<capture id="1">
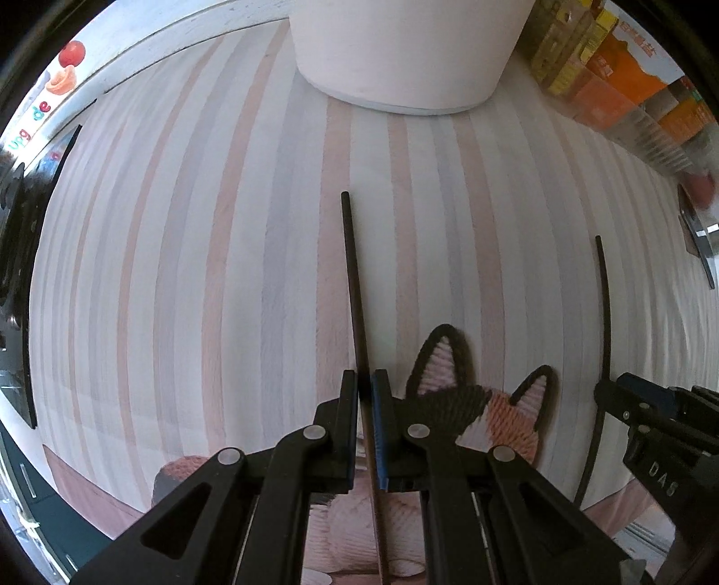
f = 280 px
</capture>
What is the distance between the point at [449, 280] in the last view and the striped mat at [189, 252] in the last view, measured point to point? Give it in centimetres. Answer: 15.1 cm
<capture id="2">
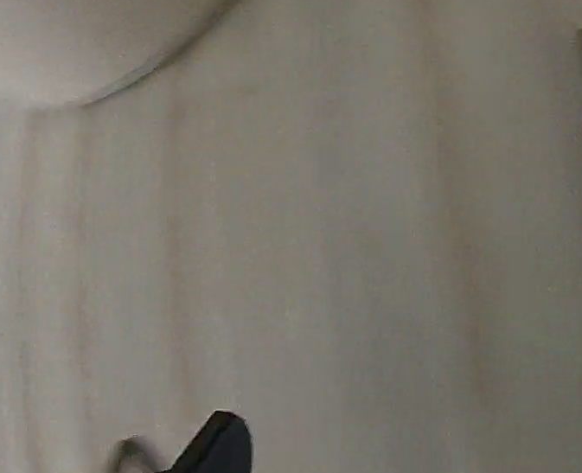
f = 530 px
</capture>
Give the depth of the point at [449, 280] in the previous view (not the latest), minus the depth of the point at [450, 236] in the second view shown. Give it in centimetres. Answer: -4.0 cm
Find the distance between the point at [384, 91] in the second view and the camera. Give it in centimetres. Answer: 19.9 cm
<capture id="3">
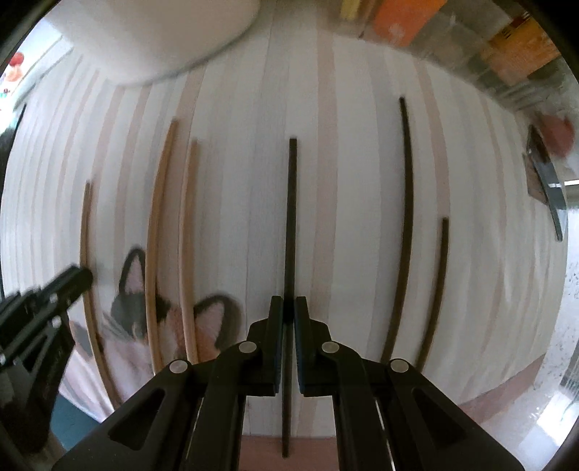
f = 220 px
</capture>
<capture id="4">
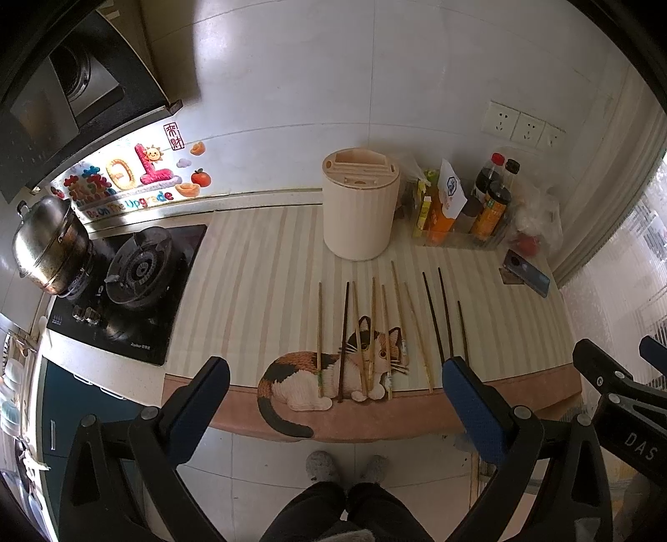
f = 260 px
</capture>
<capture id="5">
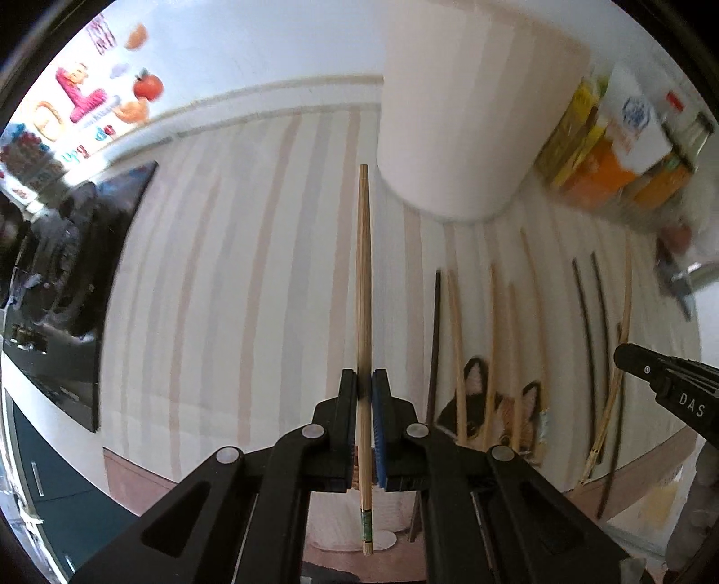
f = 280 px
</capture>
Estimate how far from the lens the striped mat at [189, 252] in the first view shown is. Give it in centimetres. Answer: 14.0 cm
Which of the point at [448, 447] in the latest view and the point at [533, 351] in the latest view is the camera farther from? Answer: the point at [533, 351] in the latest view
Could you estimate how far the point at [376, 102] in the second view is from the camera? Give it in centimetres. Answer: 19.8 cm
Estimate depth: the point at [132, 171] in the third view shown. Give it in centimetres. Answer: 10.2 cm
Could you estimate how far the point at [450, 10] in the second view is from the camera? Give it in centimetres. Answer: 19.8 cm
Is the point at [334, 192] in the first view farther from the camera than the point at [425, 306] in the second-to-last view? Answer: no
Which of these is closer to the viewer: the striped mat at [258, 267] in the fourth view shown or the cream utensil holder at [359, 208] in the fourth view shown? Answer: the cream utensil holder
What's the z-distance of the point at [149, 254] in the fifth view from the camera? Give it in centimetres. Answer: 26.9 cm
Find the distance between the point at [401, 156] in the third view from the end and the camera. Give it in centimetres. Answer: 11.1 cm
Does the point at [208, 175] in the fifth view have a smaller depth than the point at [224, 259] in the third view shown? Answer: no
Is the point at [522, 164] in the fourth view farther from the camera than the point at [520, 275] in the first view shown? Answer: yes
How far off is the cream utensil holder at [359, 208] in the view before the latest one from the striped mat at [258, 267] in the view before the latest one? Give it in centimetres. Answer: 26.0 cm
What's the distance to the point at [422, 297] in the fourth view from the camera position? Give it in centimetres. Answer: 50.3 cm
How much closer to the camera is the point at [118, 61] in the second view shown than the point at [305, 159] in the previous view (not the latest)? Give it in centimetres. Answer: 30.2 cm
